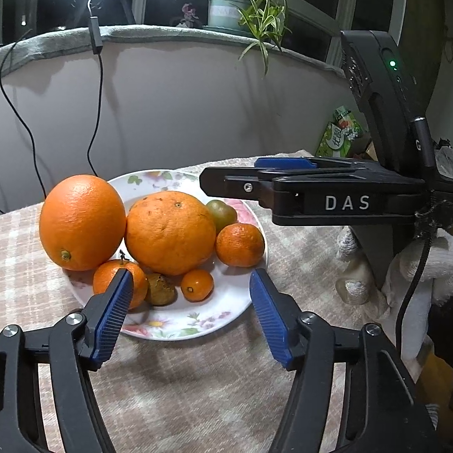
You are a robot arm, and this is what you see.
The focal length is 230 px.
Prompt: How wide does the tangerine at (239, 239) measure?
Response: 3.8 centimetres wide.

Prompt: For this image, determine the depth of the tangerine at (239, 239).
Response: It's 16.6 centimetres away.

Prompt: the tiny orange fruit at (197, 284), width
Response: Close to 2.6 centimetres.

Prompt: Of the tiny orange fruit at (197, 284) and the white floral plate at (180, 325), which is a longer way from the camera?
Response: It's the tiny orange fruit.

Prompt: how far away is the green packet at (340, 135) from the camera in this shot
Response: It's 64.9 centimetres away.

